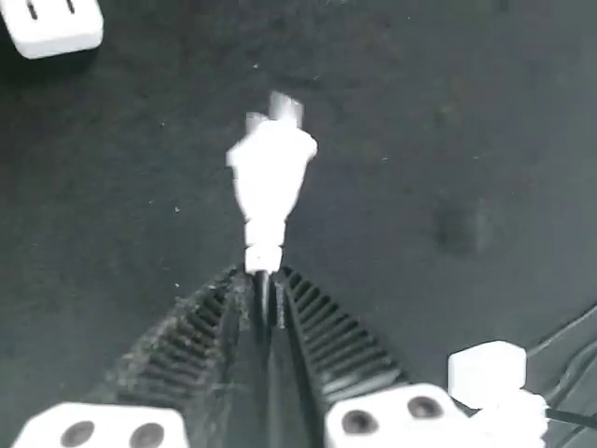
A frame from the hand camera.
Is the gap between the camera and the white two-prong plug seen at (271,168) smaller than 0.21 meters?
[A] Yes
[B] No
[A] Yes
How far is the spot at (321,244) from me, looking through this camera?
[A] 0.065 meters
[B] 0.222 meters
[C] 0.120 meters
[B] 0.222 meters
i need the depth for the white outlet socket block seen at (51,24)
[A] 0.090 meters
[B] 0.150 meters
[B] 0.150 meters
